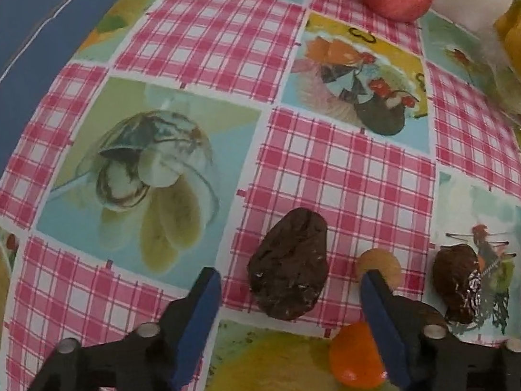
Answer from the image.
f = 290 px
Would moving the small tan fruit at (379, 259) a bit to the left, as the camera sees it, bring it sideways closer to the dark wrinkled fruit at (287, 268)? Answer in JSON.
Answer: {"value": "yes"}
If you removed whichever of the small tan fruit at (379, 259) or the dark wrinkled fruit at (287, 268) is further left in the image, which would remain? Answer in JSON.
Answer: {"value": "the small tan fruit"}
